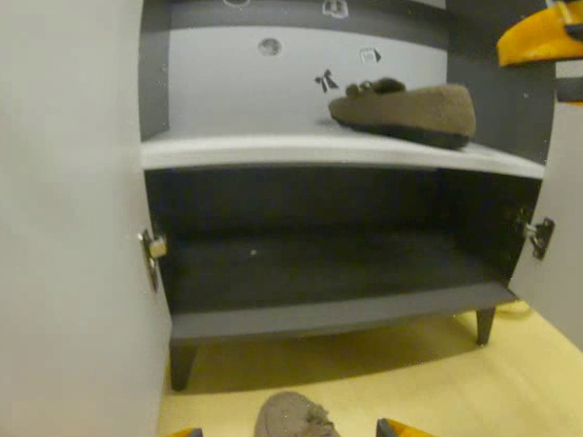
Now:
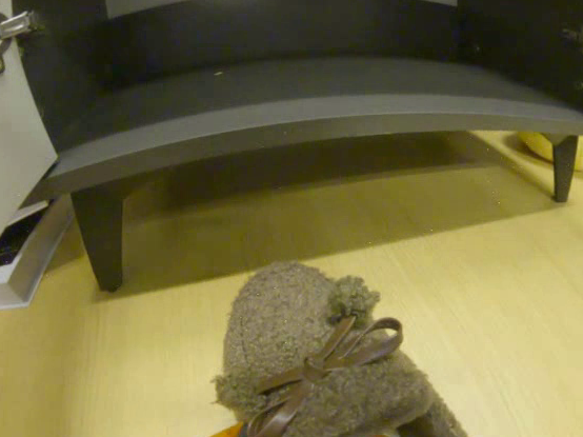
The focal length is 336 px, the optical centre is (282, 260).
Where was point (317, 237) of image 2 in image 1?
[307, 372]
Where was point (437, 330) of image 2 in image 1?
[367, 428]
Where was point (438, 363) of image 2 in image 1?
out of view
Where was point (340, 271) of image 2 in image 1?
[317, 394]
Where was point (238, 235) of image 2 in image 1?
[260, 366]
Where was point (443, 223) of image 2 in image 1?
[387, 365]
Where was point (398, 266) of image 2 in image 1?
[352, 392]
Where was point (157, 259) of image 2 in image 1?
[210, 376]
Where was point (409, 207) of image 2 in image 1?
[367, 354]
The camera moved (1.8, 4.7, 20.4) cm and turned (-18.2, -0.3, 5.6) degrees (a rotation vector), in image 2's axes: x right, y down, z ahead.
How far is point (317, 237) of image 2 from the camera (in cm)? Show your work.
Match in image 1: (307, 372)
Lens distortion: too large to triangulate
Estimated depth: about 27.7 cm
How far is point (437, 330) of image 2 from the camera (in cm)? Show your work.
Match in image 1: (367, 428)
Lens distortion: too large to triangulate
Estimated depth: about 20.4 cm
